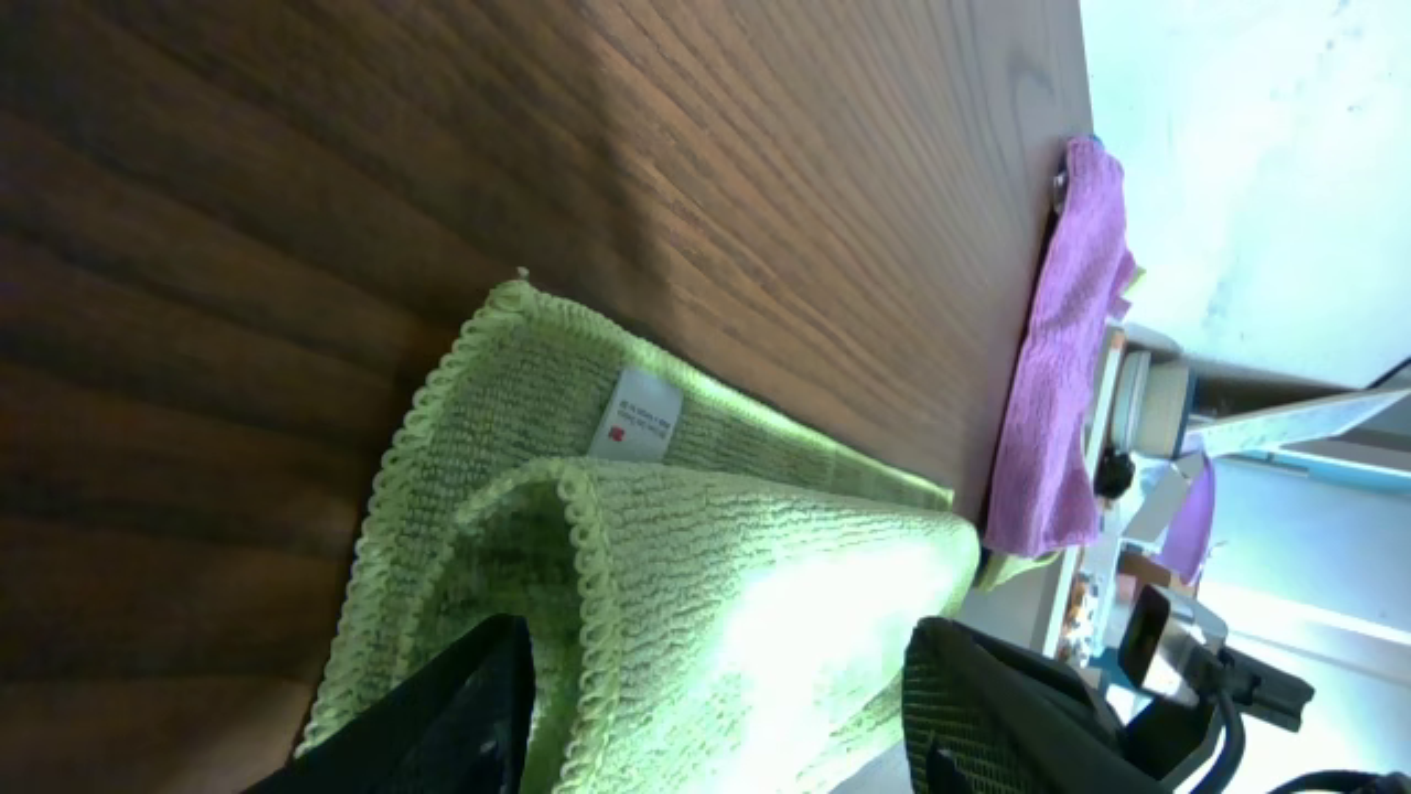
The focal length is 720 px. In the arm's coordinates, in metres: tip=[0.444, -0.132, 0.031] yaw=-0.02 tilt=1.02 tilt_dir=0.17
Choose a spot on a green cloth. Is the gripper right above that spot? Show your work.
Green cloth: pixel (722, 576)
Going straight down, the gripper lands at: (650, 630)
Error right in the image ~ 0.022 m
Error up in the image ~ -0.003 m
Image right, in the arm's axes = (cos(yaw), sin(yaw)) = (cos(-0.02), sin(-0.02)) = (1.000, -0.020)
Image up, in the arm's axes = (-sin(yaw), cos(yaw)) = (0.020, 1.000)
Move = error right * image right + error up * image up = 0.022 * (1.000, -0.020) + (-0.003) * (0.020, 1.000) = (0.022, -0.003) m
Target = tip + move = (0.444, -0.132) + (0.022, -0.003) = (0.466, -0.135) m
Distance to move = sqrt(0.022**2 + (-0.003)**2) = 0.022 m
Lined up (within 0.02 m)? 0.022 >= 0.02, so no
